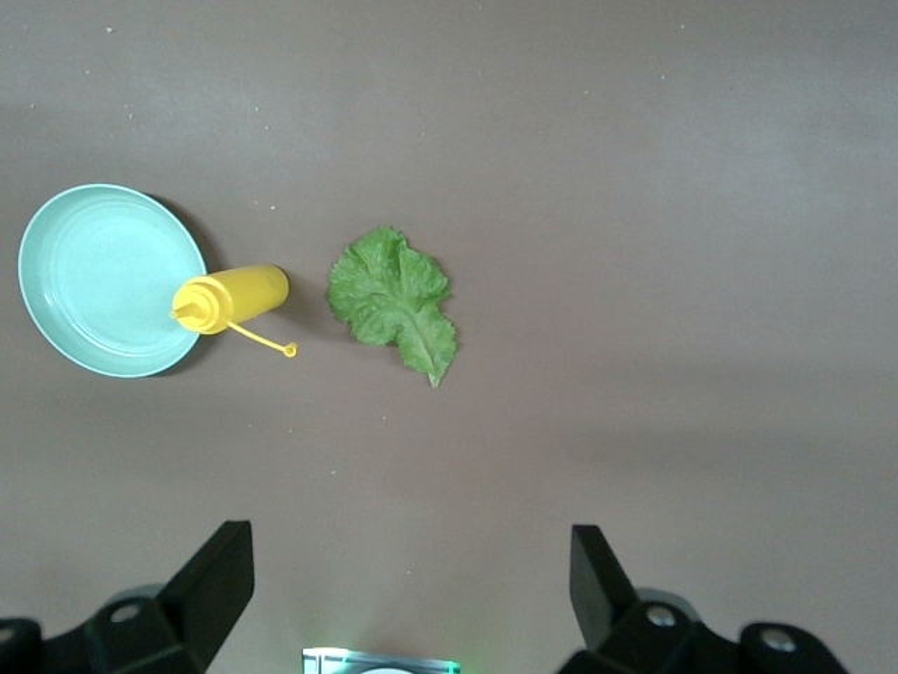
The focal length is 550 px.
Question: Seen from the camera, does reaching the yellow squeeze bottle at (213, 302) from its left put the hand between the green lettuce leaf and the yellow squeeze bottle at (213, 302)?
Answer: no

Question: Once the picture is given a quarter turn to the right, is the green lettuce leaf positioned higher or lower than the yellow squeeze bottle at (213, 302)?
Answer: lower

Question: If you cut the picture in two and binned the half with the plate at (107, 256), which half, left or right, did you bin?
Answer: left

